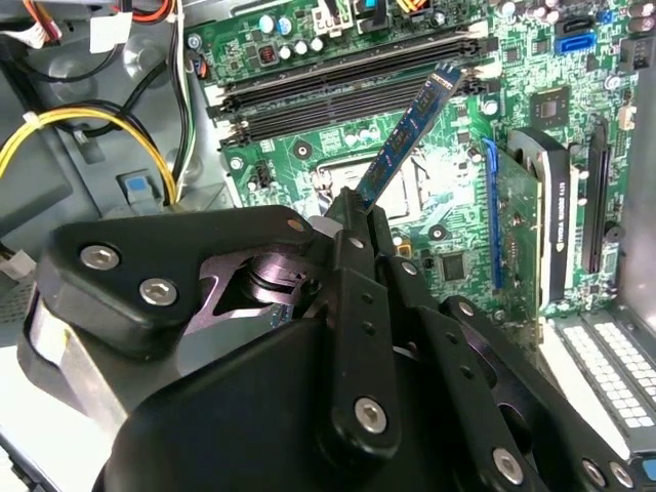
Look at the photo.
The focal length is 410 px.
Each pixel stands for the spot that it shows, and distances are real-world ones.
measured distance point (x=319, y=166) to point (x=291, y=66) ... 6.1 centimeters.
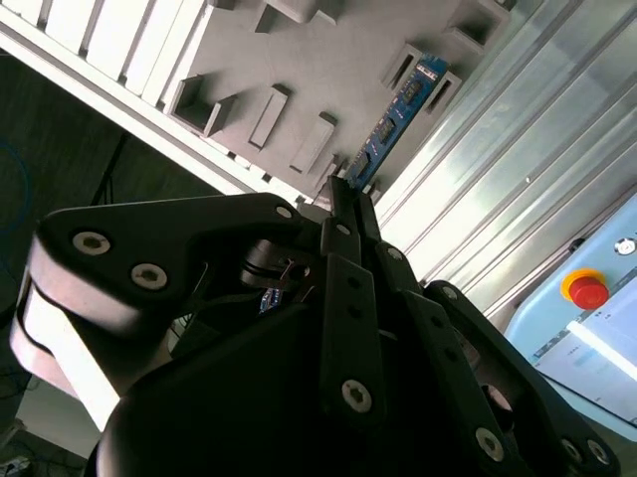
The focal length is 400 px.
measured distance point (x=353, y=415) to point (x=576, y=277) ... 37.7 centimeters.
